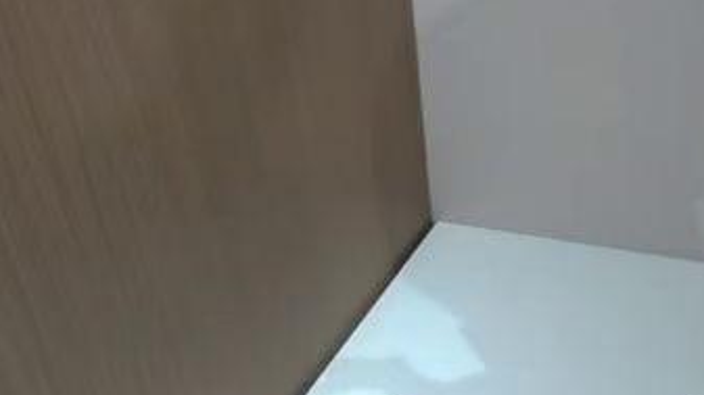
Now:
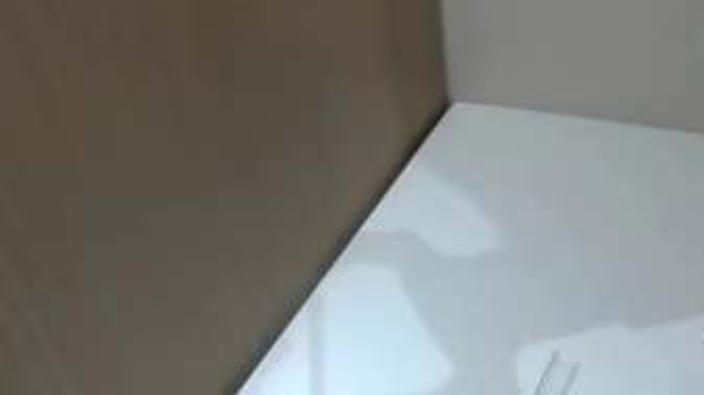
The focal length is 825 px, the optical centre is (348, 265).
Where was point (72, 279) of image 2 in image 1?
[89, 390]
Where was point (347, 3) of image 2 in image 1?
[338, 141]
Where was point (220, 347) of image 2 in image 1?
out of view
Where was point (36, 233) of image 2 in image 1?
[62, 351]
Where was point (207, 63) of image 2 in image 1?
[214, 201]
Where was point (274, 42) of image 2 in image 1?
[273, 179]
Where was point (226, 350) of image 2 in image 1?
out of view
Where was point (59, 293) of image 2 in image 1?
out of view
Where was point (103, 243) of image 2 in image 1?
[118, 358]
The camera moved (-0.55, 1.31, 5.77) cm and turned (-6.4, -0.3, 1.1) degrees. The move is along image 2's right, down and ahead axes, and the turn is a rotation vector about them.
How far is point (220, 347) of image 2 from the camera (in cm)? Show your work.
Match in image 1: out of view, so can't triangulate
Estimated depth ≈ 48.1 cm
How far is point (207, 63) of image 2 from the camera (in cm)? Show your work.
Match in image 1: (214, 201)
Lens distortion: small
Without the rotation = (214, 201) rotated by (6.4, 0.3, -1.1) degrees = (214, 110)
Parallax in y = 110 - 63 = 47 px
Pixels from centre = 110 - 265 = -155 px
Depth = (focal length · move down - pixels from centre · move ahead) / parallax = (825 · 1.31 - (-155) · 5.77) / 47 = (1080.75 - (-894.35)) / 47 = 1975.1 / 47 = 42.0 cm
